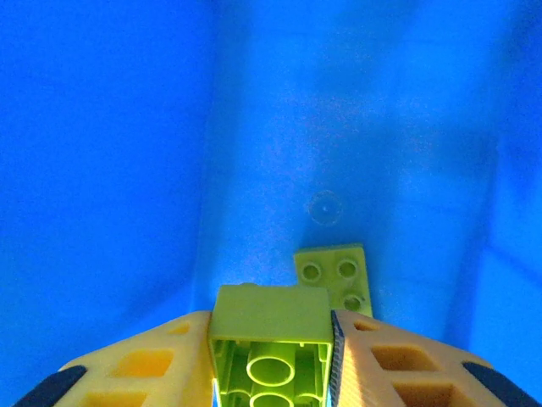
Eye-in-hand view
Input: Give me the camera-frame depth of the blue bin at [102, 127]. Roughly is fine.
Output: In camera coordinates, the blue bin at [102, 127] has a depth of 4 inches.
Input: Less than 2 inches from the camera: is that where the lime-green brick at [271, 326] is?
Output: No.
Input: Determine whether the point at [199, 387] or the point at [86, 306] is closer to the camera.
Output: Between the point at [199, 387] and the point at [86, 306], the one closer to the camera is the point at [199, 387].
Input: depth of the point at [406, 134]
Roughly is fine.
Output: The z-distance from the camera to the point at [406, 134] is 6 inches.
